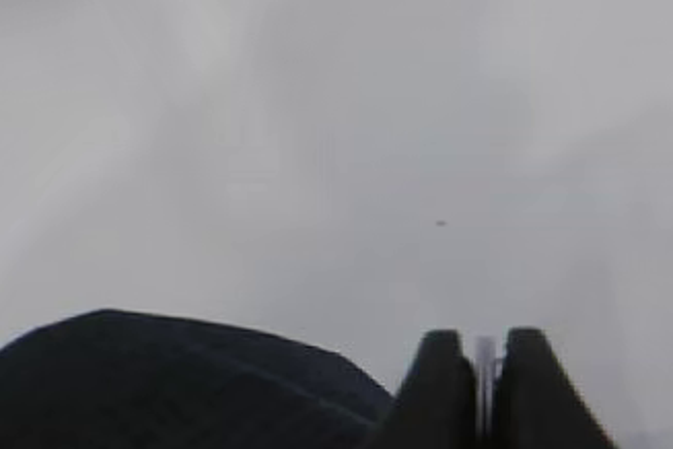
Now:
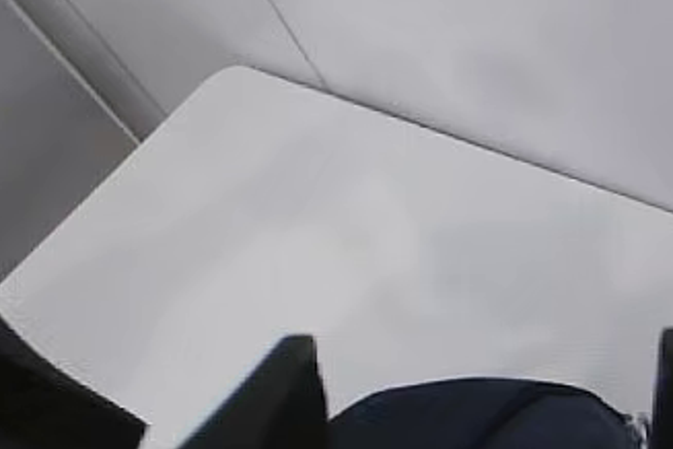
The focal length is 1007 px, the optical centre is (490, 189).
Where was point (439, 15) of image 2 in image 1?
out of view
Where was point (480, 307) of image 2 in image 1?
[524, 24]
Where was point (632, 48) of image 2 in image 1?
out of view
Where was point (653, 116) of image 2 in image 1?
out of view
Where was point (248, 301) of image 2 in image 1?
out of view
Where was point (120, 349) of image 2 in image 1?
out of view
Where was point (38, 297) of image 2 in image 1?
out of view
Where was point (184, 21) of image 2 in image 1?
out of view
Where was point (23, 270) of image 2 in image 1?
out of view
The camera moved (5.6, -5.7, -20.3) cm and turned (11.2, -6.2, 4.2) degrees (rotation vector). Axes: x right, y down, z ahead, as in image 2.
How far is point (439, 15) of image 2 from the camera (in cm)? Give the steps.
Same point in image 1: out of view, so can't triangulate
Depth ~ 55.5 cm
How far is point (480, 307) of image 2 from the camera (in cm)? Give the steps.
Same point in image 1: (524, 24)
Lens distortion: small
Corrected for the turn = (524, 24) rotated by (-11.2, 6.2, -4.2) degrees = (628, 216)
Parallax in x = 628 - 480 = 148 px
Pixels from centre = 628 - 490 = 138 px
Depth = (focal length * move right - pixels from centre * move ahead) / parallax = (1007 * 5.6 - 138 * (-20.3)) / 148 = (5639.2 - (-2801.4)) / 148 = 8440.6 / 148 = 57.0 cm
